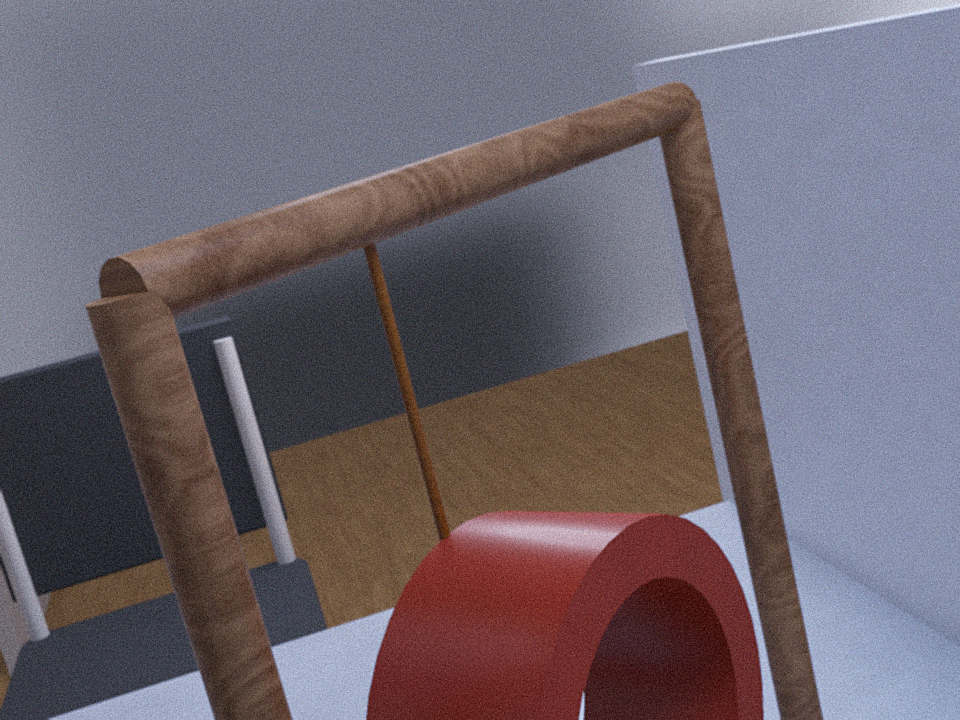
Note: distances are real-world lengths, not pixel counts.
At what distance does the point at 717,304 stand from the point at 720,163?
0.360 meters

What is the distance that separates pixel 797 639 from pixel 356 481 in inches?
139.82

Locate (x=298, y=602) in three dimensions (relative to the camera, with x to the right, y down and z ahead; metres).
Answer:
(-0.255, 0.341, 1.800)

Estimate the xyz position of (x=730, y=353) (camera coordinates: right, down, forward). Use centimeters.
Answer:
(8.4, -0.2, 43.0)

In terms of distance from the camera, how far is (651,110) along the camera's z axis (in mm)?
393

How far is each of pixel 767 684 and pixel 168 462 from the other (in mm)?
480

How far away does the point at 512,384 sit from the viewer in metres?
4.686

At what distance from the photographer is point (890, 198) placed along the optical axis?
59.1cm

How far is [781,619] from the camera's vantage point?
45.0cm

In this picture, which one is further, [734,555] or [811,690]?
[734,555]

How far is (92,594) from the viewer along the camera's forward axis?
3.513 m

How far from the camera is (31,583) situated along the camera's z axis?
1.899 meters

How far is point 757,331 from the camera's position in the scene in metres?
0.783

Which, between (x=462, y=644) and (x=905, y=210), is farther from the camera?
(x=905, y=210)

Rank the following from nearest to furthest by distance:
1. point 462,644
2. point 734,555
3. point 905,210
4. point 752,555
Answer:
point 462,644 → point 752,555 → point 905,210 → point 734,555

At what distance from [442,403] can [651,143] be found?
381.5 cm

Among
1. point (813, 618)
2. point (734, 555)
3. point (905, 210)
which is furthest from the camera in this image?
point (734, 555)

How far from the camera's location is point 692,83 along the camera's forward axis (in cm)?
77.3

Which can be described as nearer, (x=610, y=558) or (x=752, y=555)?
(x=610, y=558)

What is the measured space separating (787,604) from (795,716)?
43 mm

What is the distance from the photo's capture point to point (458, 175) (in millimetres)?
319

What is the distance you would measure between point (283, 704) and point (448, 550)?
0.062 metres

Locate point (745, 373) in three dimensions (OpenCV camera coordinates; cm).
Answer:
(9.0, 0.5, 43.2)
